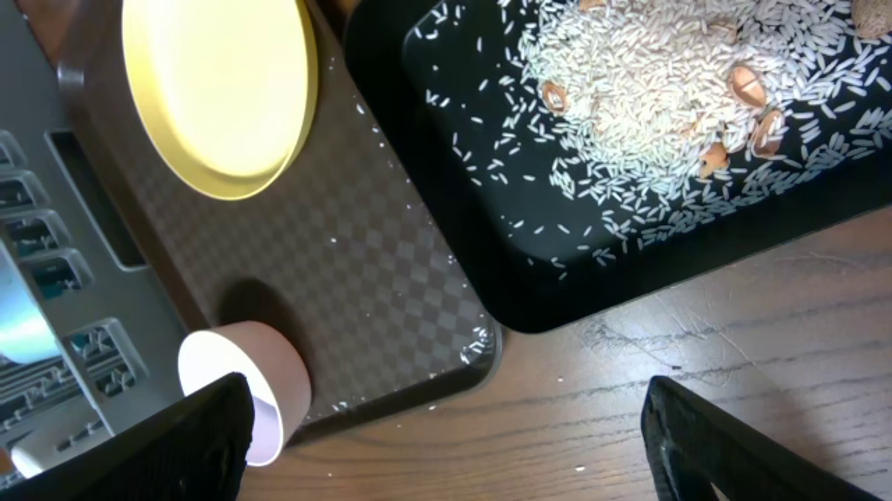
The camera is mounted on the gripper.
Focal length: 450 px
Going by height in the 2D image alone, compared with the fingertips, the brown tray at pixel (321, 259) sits higher.
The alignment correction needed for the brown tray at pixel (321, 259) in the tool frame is 0.089m left and 0.073m down.
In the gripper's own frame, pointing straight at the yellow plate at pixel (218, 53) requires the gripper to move up.
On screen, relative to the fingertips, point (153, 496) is lower.
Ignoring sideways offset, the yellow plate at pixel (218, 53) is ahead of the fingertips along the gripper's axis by 0.274m.
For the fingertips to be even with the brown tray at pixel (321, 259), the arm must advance 0.224m.
